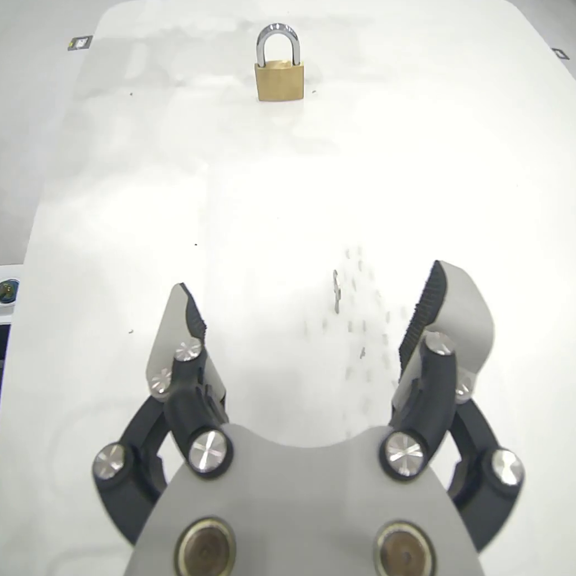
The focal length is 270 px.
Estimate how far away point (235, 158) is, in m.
0.237
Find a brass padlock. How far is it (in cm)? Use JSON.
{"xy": [279, 78], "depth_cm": 24.3}
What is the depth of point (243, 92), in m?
0.270
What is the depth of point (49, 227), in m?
0.213
